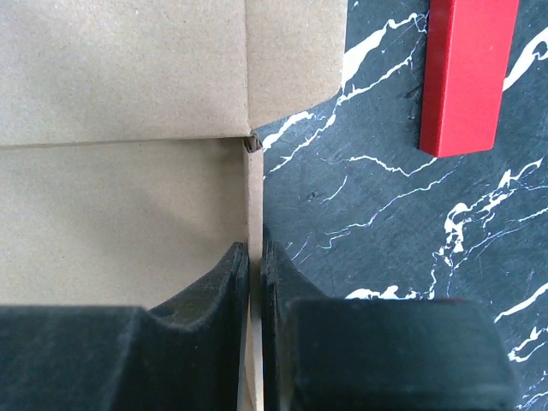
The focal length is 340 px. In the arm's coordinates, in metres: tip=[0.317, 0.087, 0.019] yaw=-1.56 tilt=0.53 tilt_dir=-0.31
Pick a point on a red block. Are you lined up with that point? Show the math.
Red block: at (471, 32)
Where the gripper would land: (253, 237)
Error right in the picture ≈ 0.079 m
Error up in the picture ≈ 0.088 m
Picture right, in the arm's axes = (cos(yaw), sin(yaw)) = (cos(-1.56), sin(-1.56)) = (0.011, -1.000)
Picture up, in the arm's axes = (-sin(yaw), cos(yaw)) = (1.000, 0.011)
Move = error right * picture right + error up * picture up = 0.079 * (0.011, -1.000) + 0.088 * (1.000, 0.011) = (0.089, -0.078) m
Goal = tip + move = (0.317, 0.087) + (0.089, -0.078) = (0.406, 0.009) m
Length of the move = sqrt(0.089^2 + (-0.078)^2) = 0.118 m
Lined up (within 0.02 m)? 0.118 >= 0.02, so no
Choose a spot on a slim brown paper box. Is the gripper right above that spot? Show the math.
Slim brown paper box: at (118, 213)
Where the gripper would land: (253, 237)
Error right in the picture ≈ -0.057 m
Error up in the picture ≈ 0.017 m
Picture right, in the arm's axes = (cos(yaw), sin(yaw)) = (cos(-1.56), sin(-1.56)) = (0.011, -1.000)
Picture up, in the arm's axes = (-sin(yaw), cos(yaw)) = (1.000, 0.011)
Move = error right * picture right + error up * picture up = -0.057 * (0.011, -1.000) + 0.017 * (1.000, 0.011) = (0.016, 0.057) m
Goal = tip + move = (0.317, 0.087) + (0.016, 0.057) = (0.333, 0.144) m
Length of the move = sqrt(0.016^2 + 0.057^2) = 0.059 m
Lined up (within 0.02 m)? 0.059 >= 0.02, so no
